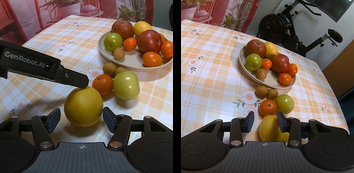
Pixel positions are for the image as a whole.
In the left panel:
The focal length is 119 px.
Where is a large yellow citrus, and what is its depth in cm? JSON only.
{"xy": [83, 106], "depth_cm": 12.9}
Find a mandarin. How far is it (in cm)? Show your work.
Position in the image: (102, 84)
Endpoints: (96, 77), (111, 91)
Size in pixels = √((111 − 96)² + (91 − 77)²) = 21 px
True size ≈ 3.6 cm
Distance = focal length × true size / size in pixels = 119 × 3.6 / 21 = 20.4 cm
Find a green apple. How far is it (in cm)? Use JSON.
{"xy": [126, 85], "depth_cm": 16.8}
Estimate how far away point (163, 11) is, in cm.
98.4
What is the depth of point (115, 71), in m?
0.217
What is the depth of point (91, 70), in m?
0.261
